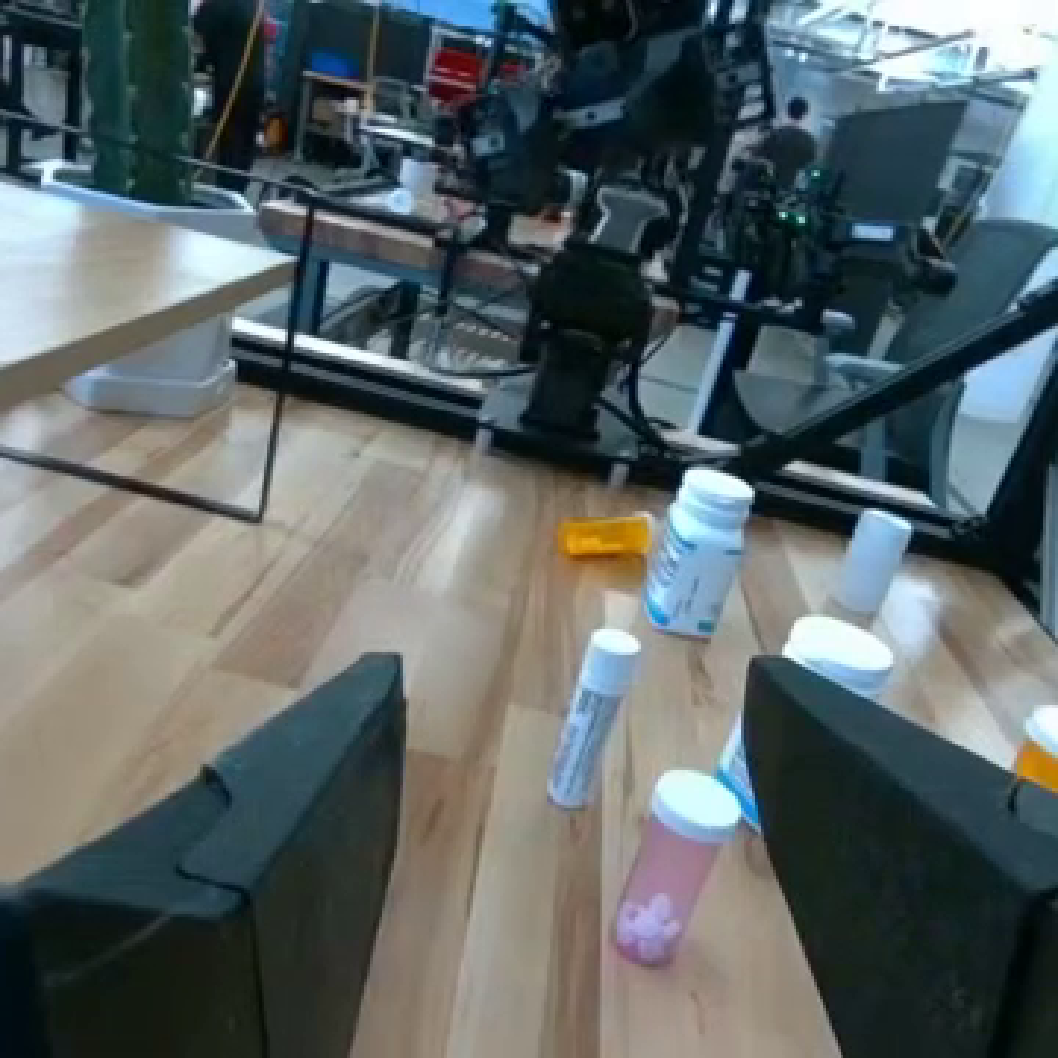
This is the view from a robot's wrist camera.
Operator: Now determine: the pink vial or the white blue-labelled bottle seen at (697, 553), which is farther from the camera?
Options: the white blue-labelled bottle | the pink vial
Robot: the white blue-labelled bottle
Operator: real length of the white blue-labelled bottle seen at (697, 553)?
Options: 1.0 in | 0.5 in | 3.6 in | 1.9 in
Robot: 3.6 in
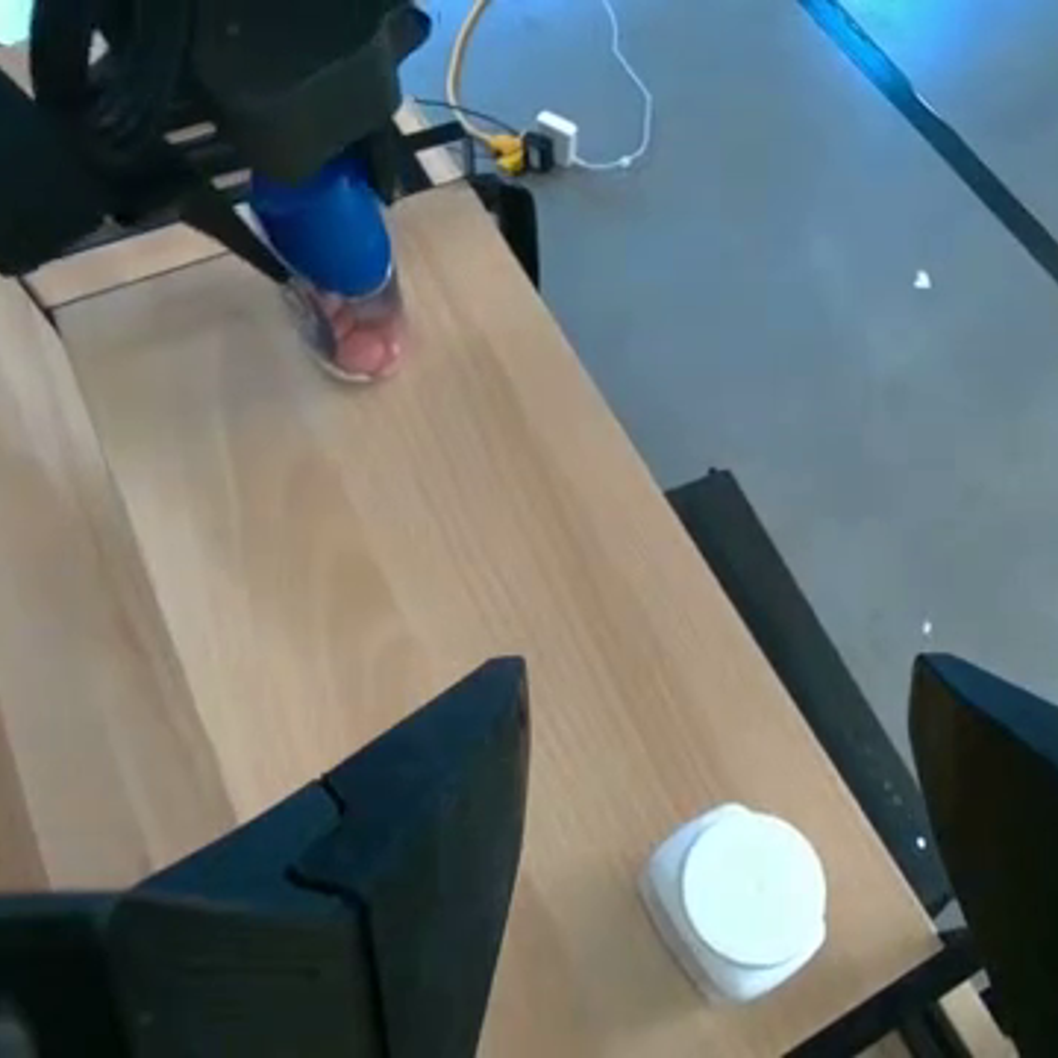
Operator: Now determine: the round white cap seen at (753, 886) or the blue-lidded jar, which is farther from the camera?
Options: the round white cap | the blue-lidded jar
Robot: the blue-lidded jar
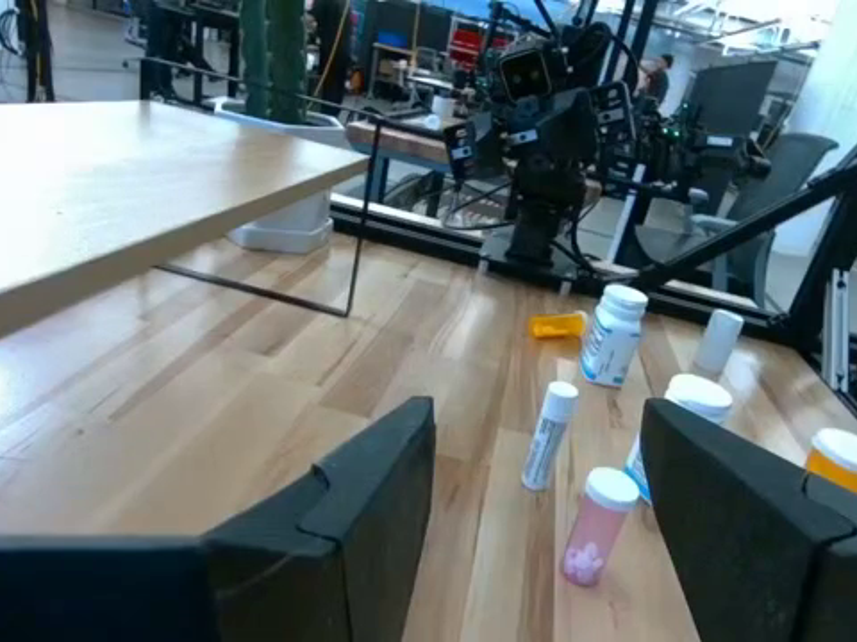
Operator: Now determine: the white blue-labelled bottle seen at (613, 336) or the pink vial, which is farther from the camera?
Options: the pink vial | the white blue-labelled bottle
Robot: the white blue-labelled bottle
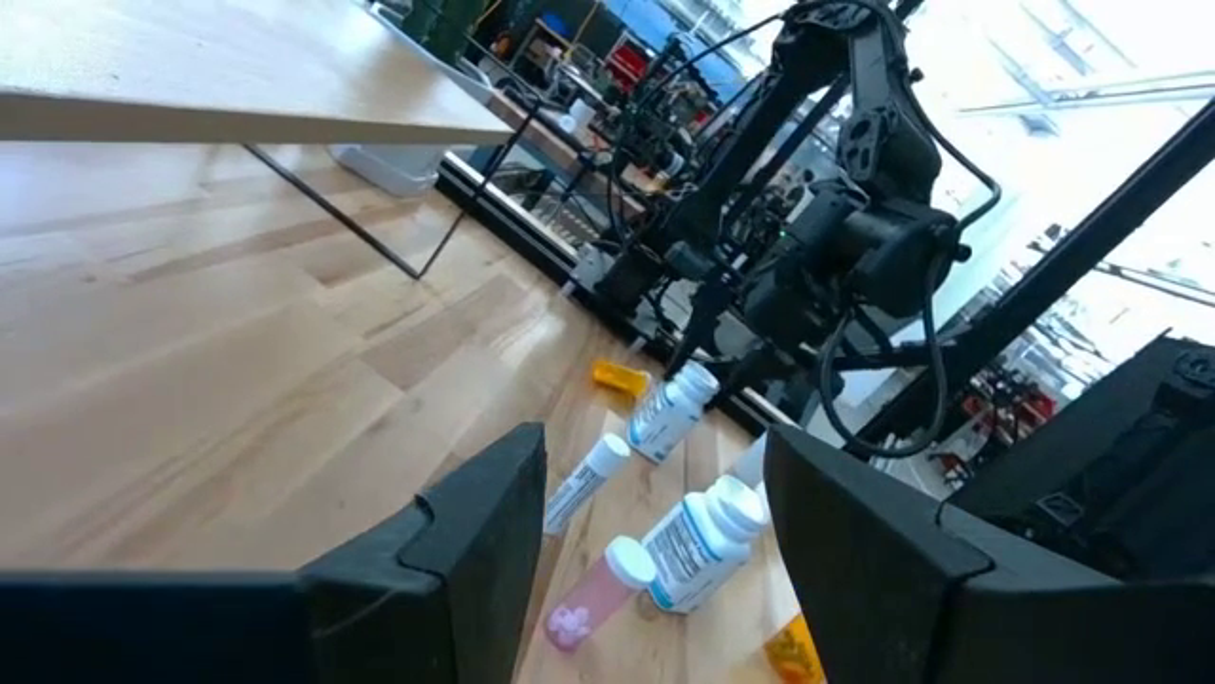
Operator: Now determine: the pink vial or the white blue-labelled bottle seen at (669, 415), which is farther from the camera?
Options: the pink vial | the white blue-labelled bottle
Robot: the white blue-labelled bottle
